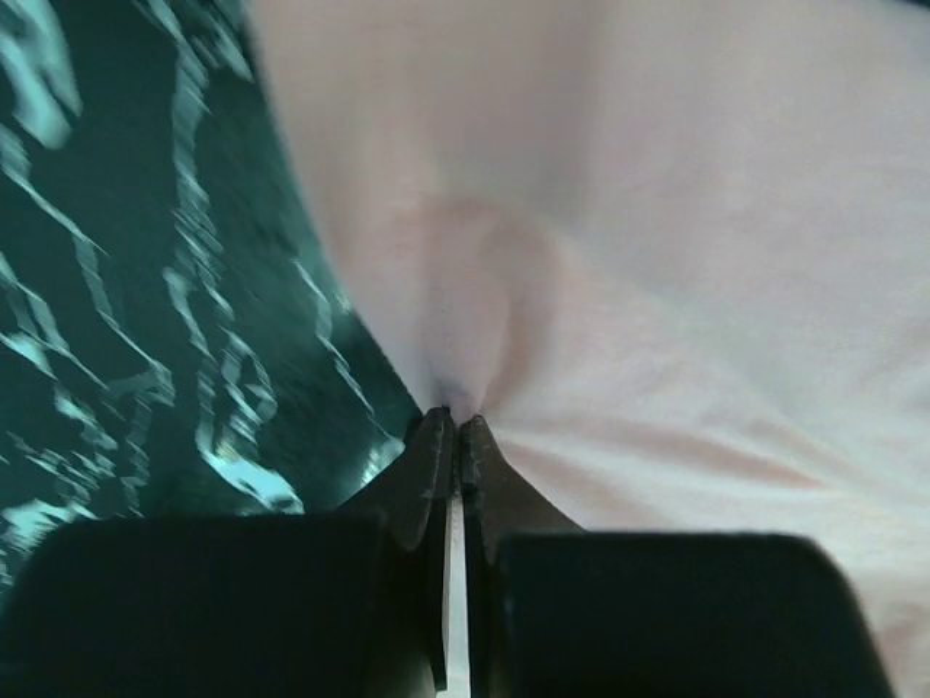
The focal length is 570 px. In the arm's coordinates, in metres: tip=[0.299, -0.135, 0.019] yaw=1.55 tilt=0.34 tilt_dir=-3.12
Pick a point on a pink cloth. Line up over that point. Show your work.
Pink cloth: pixel (625, 229)
Spot straight below the gripper: (460, 406)
Gap right in the image ~ 0.037 m
Gap up in the image ~ 0.052 m
Image right, in the arm's axes = (cos(yaw), sin(yaw)) = (cos(1.55), sin(1.55)) = (0.021, 1.000)
Image up, in the arm's axes = (-sin(yaw), cos(yaw)) = (-1.000, 0.021)
Move = gap right * image right + gap up * image up = 0.037 * (0.021, 1.000) + 0.052 * (-1.000, 0.021) = (-0.051, 0.038) m
New position = tip + move = (0.299, -0.135) + (-0.051, 0.038) = (0.248, -0.097) m
Length of the move = sqrt((-0.051)**2 + 0.038**2) = 0.064 m
Lined up before moving (within 0.02 m)? 0.064 >= 0.02, so no
